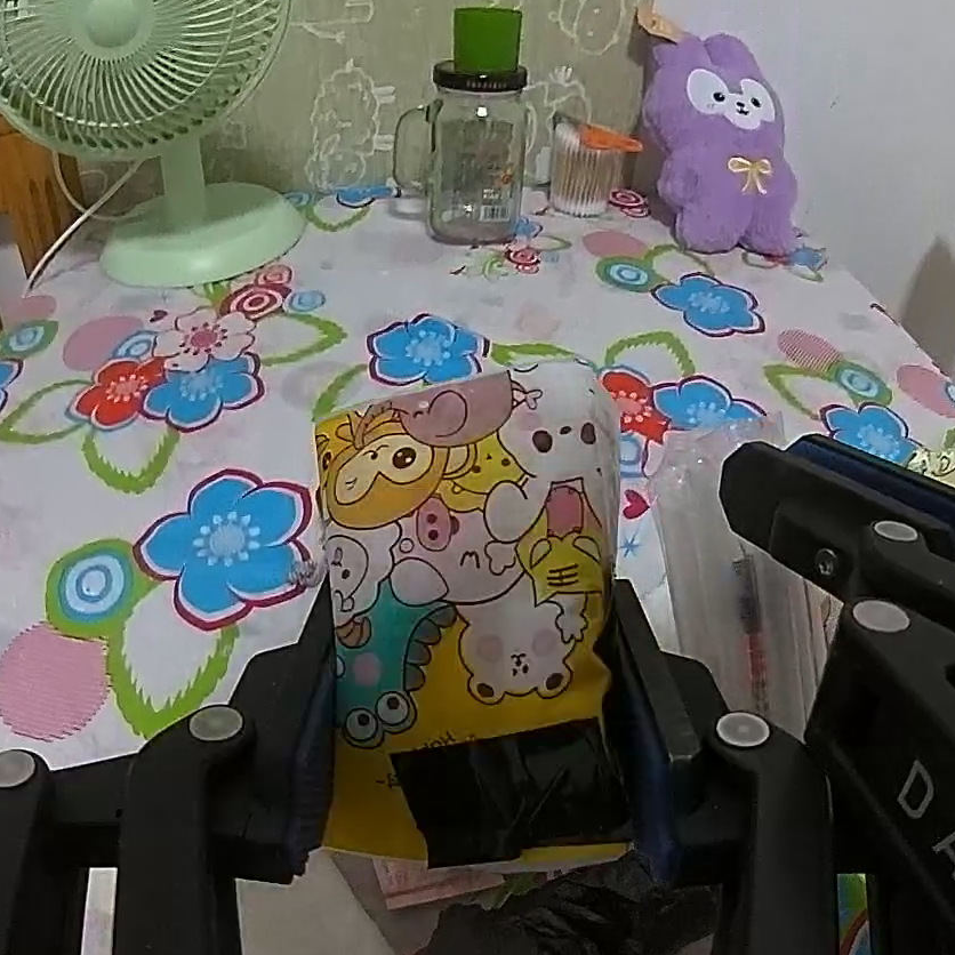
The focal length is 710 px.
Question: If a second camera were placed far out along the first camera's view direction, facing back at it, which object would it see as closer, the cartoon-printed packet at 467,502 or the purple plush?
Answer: the purple plush

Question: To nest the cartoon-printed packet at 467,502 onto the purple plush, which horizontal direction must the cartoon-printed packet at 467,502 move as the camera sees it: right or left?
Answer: right

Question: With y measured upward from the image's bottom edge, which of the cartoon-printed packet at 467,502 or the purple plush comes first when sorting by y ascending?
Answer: the cartoon-printed packet

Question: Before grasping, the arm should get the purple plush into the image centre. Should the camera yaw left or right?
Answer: right

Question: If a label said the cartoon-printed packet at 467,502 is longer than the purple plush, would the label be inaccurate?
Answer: yes

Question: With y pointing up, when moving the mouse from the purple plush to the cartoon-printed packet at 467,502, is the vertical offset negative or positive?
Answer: negative

